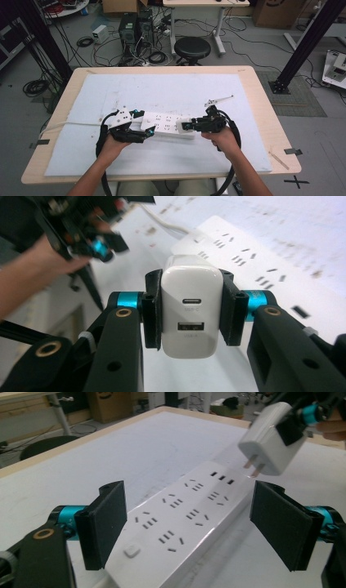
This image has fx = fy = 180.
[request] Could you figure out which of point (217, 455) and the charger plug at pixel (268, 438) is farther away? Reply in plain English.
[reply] Between point (217, 455) and the charger plug at pixel (268, 438), the one lying at greater depth is point (217, 455).
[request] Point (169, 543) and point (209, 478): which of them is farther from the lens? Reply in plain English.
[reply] From the camera's viewpoint, the farther of point (169, 543) and point (209, 478) is point (209, 478).
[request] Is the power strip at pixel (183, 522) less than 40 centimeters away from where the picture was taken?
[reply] Yes
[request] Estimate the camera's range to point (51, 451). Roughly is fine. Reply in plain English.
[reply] Along the camera's viewing axis, point (51, 451) is 39 centimeters out.
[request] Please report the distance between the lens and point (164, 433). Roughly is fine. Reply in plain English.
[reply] The depth of point (164, 433) is 45 centimeters.
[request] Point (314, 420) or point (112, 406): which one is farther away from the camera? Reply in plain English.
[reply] When point (314, 420) and point (112, 406) are compared by camera distance, the farther is point (112, 406).
